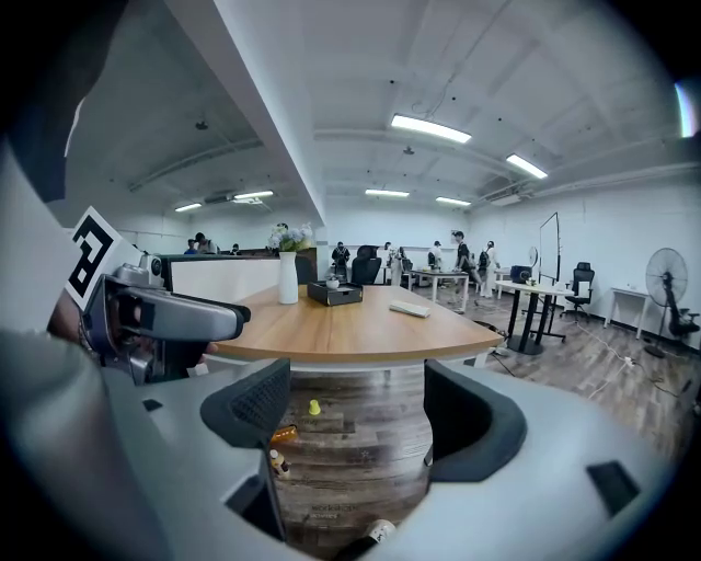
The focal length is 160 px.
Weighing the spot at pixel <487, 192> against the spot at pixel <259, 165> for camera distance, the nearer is the spot at pixel <259, 165>.
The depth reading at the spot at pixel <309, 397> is 1.02 m.
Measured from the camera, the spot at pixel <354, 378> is 1.26 m away.
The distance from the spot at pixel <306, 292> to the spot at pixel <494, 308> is 3.88 m.
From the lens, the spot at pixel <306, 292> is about 1.01 m away.
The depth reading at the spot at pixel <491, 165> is 2.83 m.
